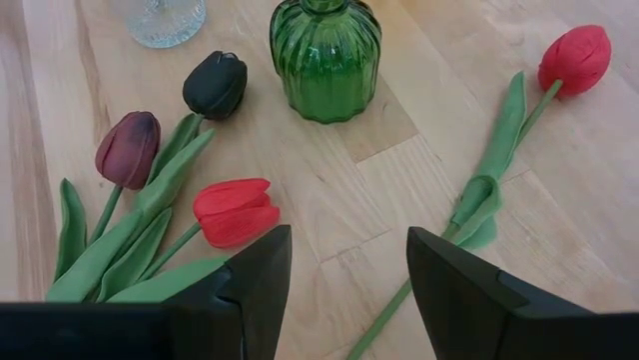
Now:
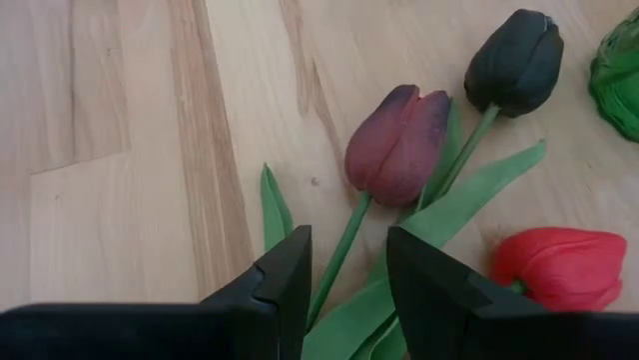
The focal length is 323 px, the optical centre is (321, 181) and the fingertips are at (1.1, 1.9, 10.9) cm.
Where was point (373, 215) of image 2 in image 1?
[125, 196]
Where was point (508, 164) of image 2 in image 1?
[189, 148]
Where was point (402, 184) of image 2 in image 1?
[120, 172]
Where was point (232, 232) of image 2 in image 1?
[44, 231]
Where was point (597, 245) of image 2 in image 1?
[237, 186]
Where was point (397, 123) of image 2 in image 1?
[112, 137]
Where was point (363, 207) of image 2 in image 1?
[116, 192]
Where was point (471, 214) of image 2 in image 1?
[169, 182]
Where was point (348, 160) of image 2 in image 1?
[97, 165]
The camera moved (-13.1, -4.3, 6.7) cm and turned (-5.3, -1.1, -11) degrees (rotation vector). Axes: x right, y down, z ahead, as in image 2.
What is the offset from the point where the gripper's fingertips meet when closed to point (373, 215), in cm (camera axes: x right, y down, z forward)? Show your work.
Same point in image 1: (125, 196)
Lens distortion: small
With the camera's turn undone = (125, 196) rotated by (5.3, 1.1, 11) degrees = (136, 129)
Parallax in x = 136 - 373 = -237 px
Pixels from centre = 136 - 321 = -185 px
Depth = (focal length * move right - pixels from centre * move ahead) / parallax = (323 * (-13.1) - (-185) * 6.7) / (-237) = (-4231.3 - (-1239.5)) / (-237) = -2991.8 / (-237) = 12.6 cm
Right of the camera = (x - centre x) * depth / focal length = (373 - 321) * 12.6 / 323 = 2.0 cm
Down from the camera = (y - centre y) * depth / focal length = (215 - 181) * 12.6 / 323 = 1.3 cm
From the fingertips = (right, down, depth) - fingertips = (2.0, 1.3, 12.6) - (1.1, 1.9, 10.9) = (0.9, -0.6, 1.7) cm
Between the fingers? no
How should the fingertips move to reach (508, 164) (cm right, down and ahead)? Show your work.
Same point in image 1: (189, 148)
Lens distortion: small
With the camera's turn undone = (189, 148) rotated by (5.3, 1.1, 11) degrees = (206, 94)
Parallax in x = 206 - 508 = -302 px
Pixels from centre = 206 - 321 = -115 px
Depth = (focal length * move right - pixels from centre * move ahead) / parallax = (323 * (-13.1) - (-115) * 6.7) / (-302) = (-4231.3 - (-770.5)) / (-302) = -3460.8 / (-302) = 11.5 cm
Right of the camera = (x - centre x) * depth / focal length = (508 - 321) * 11.5 / 323 = 6.7 cm
Down from the camera = (y - centre y) * depth / focal length = (164 - 181) * 11.5 / 323 = -0.6 cm
From the fingertips = (right, down, depth) - fingertips = (6.7, -0.6, 11.5) - (1.1, 1.9, 10.9) = (5.6, -2.5, 0.6) cm
Between the fingers? no
